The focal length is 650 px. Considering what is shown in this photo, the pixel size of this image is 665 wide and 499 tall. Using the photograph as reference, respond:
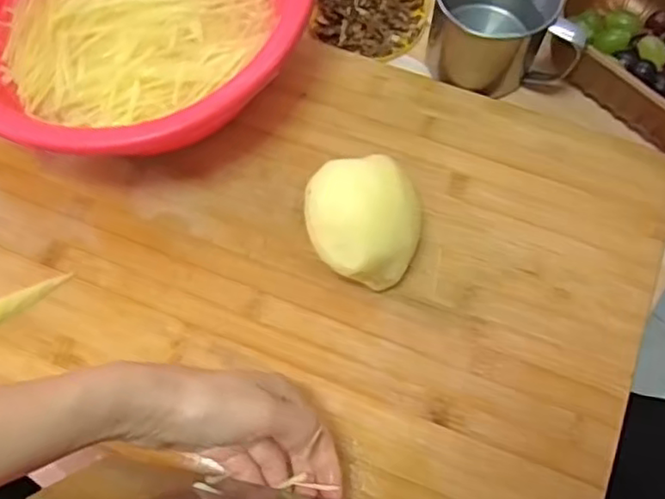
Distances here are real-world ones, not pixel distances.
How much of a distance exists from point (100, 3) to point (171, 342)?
0.272 meters

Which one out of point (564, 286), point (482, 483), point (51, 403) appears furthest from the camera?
point (564, 286)

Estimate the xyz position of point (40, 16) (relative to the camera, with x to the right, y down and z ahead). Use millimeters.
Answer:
(-226, -180, 504)

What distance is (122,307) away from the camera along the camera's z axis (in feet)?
1.474

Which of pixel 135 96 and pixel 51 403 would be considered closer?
pixel 51 403

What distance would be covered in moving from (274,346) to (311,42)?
0.260m

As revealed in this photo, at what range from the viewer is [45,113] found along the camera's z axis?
468 millimetres

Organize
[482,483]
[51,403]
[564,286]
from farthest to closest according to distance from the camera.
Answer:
[564,286], [482,483], [51,403]

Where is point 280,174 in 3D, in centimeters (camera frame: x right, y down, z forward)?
(-3.9, -5.6, 48.7)

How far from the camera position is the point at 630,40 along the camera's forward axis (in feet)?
1.720

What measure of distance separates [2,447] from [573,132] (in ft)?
1.438

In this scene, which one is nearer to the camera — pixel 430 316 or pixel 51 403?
pixel 51 403

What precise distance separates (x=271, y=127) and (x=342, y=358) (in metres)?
0.184

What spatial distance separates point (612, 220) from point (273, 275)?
24.9 centimetres

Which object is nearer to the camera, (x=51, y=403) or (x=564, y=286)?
(x=51, y=403)

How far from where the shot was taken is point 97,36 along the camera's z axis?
1.624 ft

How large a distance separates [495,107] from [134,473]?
0.371 m

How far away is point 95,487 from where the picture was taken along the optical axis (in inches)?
13.34

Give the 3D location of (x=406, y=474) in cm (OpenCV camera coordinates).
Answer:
(4.7, 14.3, 41.2)

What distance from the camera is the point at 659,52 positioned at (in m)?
0.505

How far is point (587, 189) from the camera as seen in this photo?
1.591 ft

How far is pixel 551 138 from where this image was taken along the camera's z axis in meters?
0.504

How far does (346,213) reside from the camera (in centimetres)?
40.5
